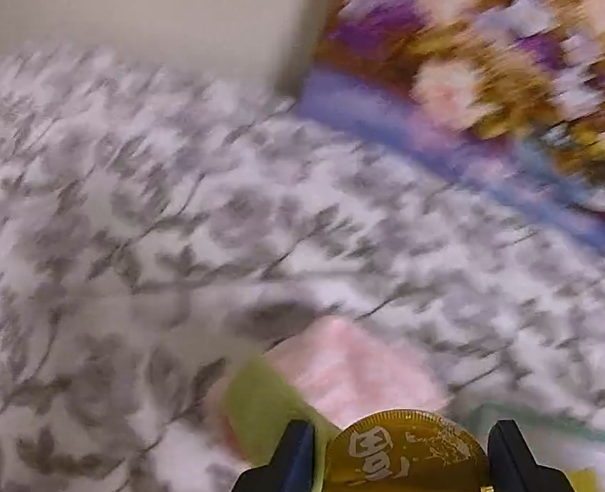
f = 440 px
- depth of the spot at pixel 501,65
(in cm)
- Approximately 38.0 centimeters.
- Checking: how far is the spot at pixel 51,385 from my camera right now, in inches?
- Approximately 10.3 inches.
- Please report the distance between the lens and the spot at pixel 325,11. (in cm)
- Approximately 46.3 centimeters.
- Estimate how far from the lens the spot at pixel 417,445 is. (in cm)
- Approximately 10.7 centimeters.
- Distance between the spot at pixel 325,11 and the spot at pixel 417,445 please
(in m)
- Approximately 0.485 meters.
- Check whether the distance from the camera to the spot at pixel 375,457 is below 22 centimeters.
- Yes.
